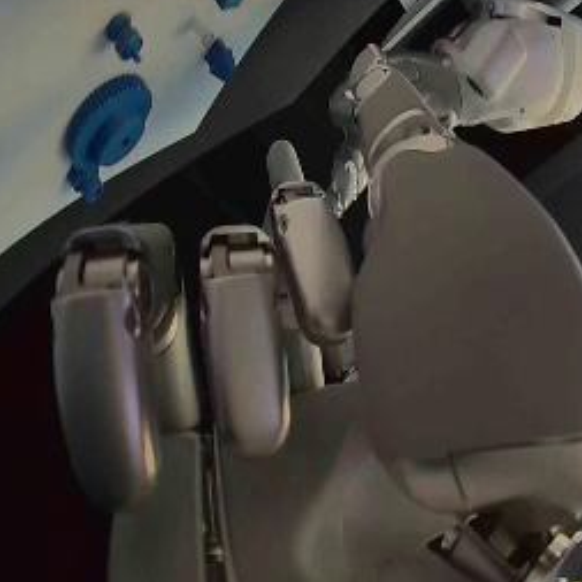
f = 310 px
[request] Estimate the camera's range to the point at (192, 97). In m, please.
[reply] approx. 0.256 m
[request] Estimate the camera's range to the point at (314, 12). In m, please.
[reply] approx. 0.299 m
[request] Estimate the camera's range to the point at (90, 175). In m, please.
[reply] approx. 0.190 m
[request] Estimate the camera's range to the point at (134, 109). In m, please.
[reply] approx. 0.170 m
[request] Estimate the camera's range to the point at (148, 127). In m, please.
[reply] approx. 0.236 m
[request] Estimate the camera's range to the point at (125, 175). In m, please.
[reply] approx. 0.291 m
